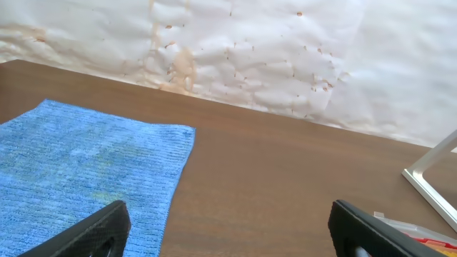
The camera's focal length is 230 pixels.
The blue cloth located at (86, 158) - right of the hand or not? no
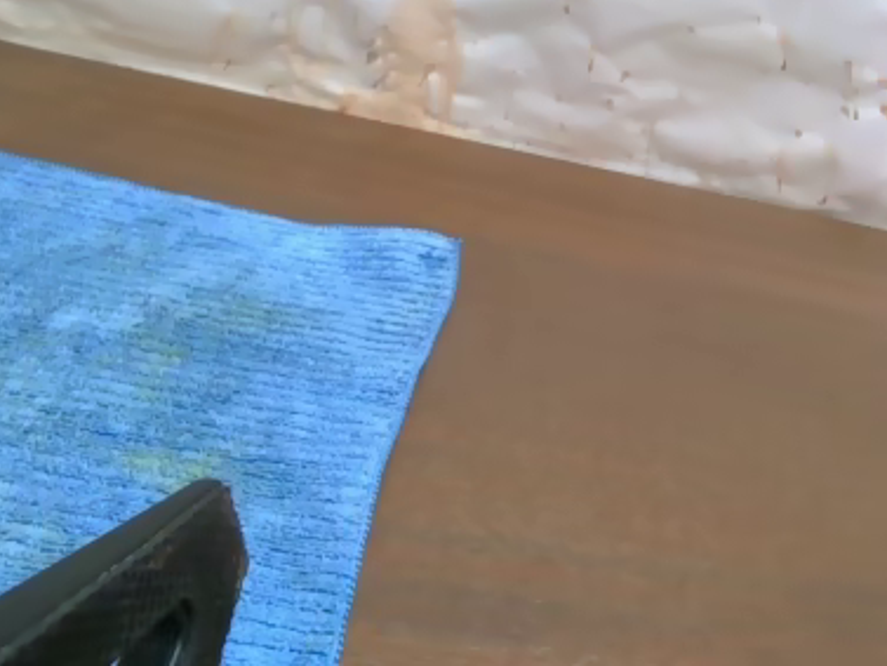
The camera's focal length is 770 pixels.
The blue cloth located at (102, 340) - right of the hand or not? no
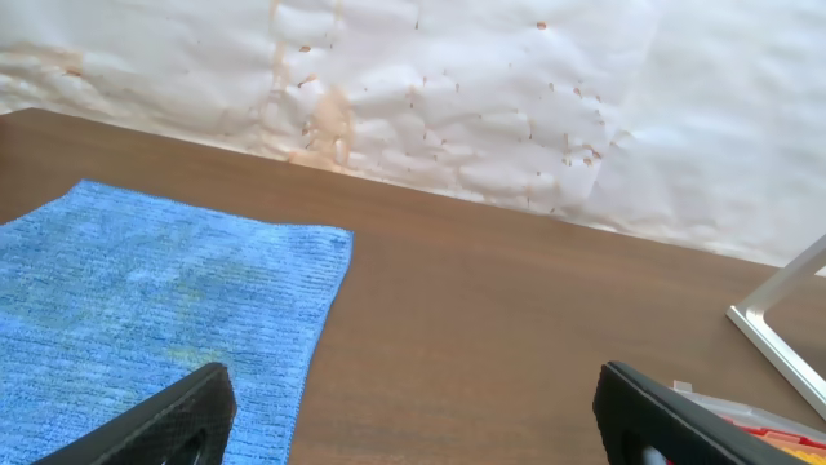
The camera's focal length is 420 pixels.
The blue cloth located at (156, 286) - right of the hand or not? no
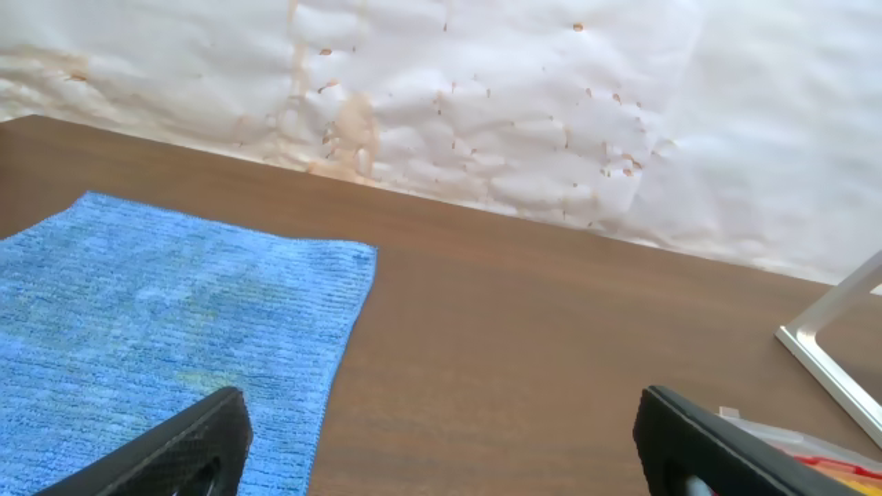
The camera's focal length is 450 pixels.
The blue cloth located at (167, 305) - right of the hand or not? no
